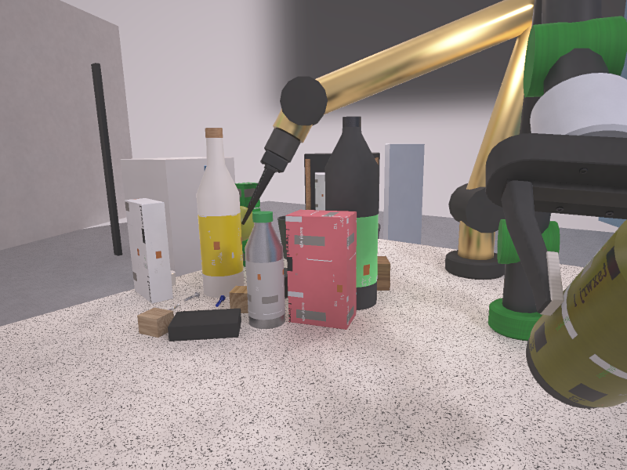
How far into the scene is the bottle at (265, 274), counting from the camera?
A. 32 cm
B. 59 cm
B.
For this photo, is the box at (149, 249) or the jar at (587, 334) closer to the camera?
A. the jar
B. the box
A.
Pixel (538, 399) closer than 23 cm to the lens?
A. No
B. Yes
A.
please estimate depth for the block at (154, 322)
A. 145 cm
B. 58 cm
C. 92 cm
B.
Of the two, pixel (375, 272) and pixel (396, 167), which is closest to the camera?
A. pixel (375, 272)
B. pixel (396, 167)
A.
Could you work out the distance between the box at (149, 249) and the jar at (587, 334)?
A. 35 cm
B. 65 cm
B.
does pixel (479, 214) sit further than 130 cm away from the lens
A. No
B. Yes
A.
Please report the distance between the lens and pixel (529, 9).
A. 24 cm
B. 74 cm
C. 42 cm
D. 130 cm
B.
